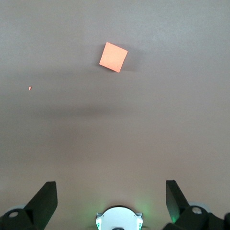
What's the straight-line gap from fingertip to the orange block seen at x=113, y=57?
15.5 inches
